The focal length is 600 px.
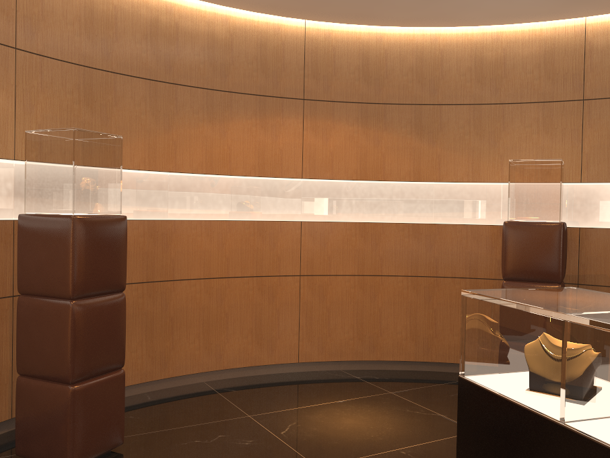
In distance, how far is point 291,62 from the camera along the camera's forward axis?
556cm

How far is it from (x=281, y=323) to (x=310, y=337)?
33 cm

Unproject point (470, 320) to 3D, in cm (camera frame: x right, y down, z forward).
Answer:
(70, 38, 252)

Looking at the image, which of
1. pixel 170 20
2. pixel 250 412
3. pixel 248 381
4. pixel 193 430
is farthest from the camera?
pixel 248 381

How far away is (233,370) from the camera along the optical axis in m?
5.50

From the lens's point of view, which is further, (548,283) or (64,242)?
(548,283)

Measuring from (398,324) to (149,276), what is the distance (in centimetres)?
243

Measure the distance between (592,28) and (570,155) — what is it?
3.73ft

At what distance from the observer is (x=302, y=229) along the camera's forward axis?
566 centimetres

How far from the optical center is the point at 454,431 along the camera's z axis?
4.28m

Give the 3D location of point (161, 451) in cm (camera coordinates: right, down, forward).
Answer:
(-91, 142, 381)

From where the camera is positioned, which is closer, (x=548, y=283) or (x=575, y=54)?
(x=548, y=283)

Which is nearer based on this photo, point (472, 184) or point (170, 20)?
point (170, 20)

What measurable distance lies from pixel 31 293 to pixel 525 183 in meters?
3.73

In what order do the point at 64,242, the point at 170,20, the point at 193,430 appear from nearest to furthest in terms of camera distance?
1. the point at 64,242
2. the point at 193,430
3. the point at 170,20

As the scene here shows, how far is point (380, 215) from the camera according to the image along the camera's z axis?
19.0 ft

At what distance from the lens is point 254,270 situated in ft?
18.0

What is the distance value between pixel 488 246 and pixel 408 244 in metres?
0.75

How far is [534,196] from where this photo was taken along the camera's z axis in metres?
4.82

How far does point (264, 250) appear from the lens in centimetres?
553

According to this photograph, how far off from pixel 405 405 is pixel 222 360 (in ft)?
5.46

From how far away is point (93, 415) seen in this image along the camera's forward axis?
3.55m

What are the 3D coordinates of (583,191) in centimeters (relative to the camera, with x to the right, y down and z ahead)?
(251, -34, 540)
